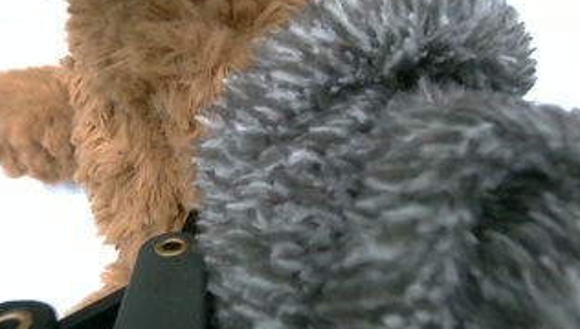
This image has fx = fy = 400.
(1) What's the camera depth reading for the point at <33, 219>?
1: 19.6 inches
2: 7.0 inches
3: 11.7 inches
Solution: 2
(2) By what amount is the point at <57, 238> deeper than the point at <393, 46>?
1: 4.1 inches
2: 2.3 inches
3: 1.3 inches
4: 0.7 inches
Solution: 1
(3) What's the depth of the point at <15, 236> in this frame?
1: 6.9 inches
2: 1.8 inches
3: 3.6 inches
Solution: 1
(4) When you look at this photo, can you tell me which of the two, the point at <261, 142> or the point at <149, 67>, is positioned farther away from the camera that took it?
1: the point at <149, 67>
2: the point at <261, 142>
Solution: 1
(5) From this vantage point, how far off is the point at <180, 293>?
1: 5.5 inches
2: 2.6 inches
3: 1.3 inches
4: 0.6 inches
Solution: 2
